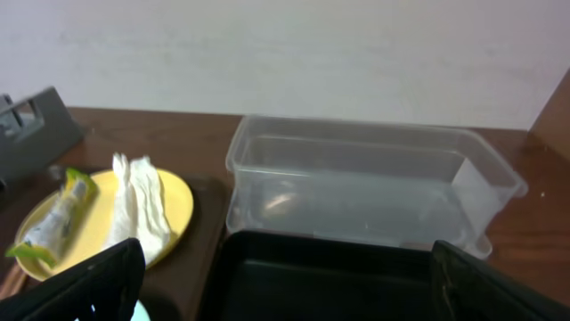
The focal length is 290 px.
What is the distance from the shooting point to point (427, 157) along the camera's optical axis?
1.368 feet

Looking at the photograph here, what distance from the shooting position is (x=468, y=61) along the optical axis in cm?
56.0

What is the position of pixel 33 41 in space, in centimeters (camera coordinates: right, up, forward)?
(-48.0, 22.7, 55.2)

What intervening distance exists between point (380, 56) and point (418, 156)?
9.46 inches

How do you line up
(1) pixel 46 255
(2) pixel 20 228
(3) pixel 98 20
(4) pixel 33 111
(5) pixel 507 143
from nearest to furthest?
1. (1) pixel 46 255
2. (2) pixel 20 228
3. (4) pixel 33 111
4. (3) pixel 98 20
5. (5) pixel 507 143

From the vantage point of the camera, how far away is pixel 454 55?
55.5 centimetres

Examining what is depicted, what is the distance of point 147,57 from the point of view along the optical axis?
567 mm

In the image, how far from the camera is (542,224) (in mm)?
402

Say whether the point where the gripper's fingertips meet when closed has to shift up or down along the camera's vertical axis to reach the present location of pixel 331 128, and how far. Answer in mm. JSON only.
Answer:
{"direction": "up", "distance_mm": 77}

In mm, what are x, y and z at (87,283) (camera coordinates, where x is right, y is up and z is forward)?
(-47, -30, 69)

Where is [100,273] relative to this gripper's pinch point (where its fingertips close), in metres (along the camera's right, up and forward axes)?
(-0.047, 0.005, -0.021)

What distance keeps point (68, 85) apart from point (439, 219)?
725 millimetres

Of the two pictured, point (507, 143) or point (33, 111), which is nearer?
point (33, 111)

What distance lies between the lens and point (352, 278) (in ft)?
1.03

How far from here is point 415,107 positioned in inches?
24.28

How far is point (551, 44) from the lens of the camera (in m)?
0.54

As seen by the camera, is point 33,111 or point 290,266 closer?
point 290,266

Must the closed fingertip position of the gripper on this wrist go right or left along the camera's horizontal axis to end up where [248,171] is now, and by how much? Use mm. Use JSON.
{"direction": "left", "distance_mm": 35}

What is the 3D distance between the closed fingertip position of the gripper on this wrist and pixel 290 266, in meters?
0.24

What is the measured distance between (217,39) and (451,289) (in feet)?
1.84

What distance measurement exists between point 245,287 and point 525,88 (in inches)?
26.54

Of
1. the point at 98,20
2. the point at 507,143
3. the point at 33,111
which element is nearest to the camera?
the point at 33,111

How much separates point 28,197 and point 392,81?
2.091ft

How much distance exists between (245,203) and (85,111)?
0.49 metres

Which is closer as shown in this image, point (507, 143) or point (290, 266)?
point (290, 266)

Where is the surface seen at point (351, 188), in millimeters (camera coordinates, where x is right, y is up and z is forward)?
(76, -33, 320)

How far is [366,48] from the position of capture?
0.55 metres
